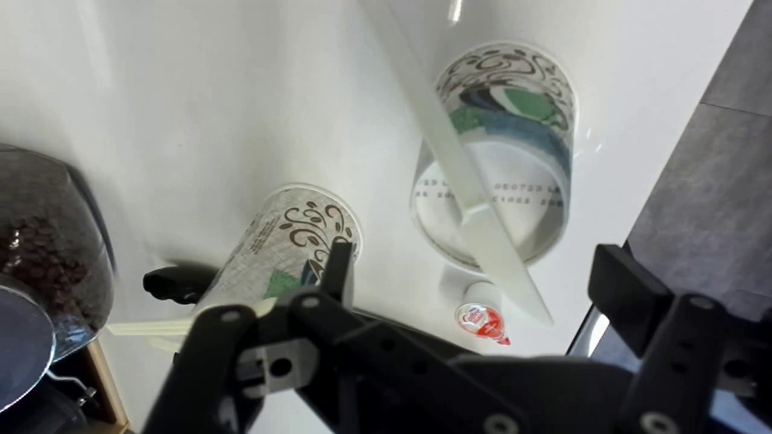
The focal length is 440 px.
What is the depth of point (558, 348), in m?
0.355
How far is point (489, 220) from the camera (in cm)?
17.0
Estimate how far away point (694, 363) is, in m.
0.086
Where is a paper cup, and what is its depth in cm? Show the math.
Location: (304, 220)
Opposite edges: (213, 282), (348, 207)
Size in the image = sqrt((348 - 213)^2 + (282 - 207)^2) = 154 px
Physical size: about 10.7 cm
Depth = focal length * physical size / size in the image = 440 * 10.7 / 154 = 30.6 cm
